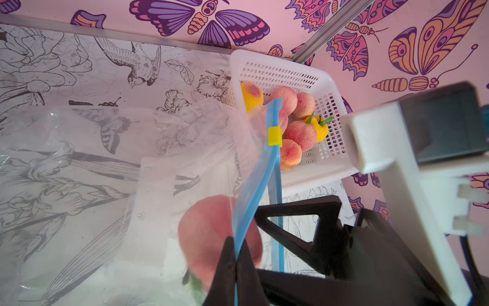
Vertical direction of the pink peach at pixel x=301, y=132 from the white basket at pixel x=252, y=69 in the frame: down
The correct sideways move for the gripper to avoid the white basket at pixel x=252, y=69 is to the left.
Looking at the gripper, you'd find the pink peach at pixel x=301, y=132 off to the right in this shot.
